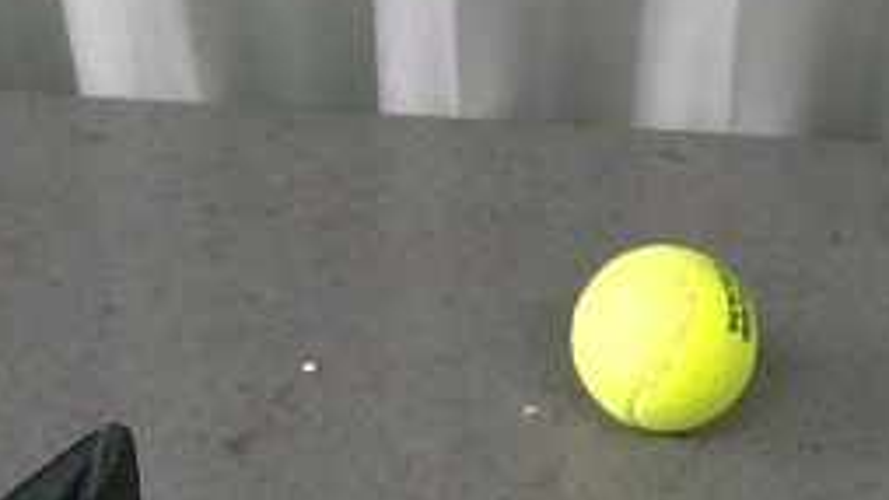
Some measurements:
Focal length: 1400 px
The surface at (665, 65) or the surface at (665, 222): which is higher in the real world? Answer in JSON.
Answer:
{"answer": "surface at (665, 65)"}
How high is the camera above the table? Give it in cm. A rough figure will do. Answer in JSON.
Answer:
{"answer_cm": 33}
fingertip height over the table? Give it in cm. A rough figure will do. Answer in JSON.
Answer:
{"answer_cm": 27}
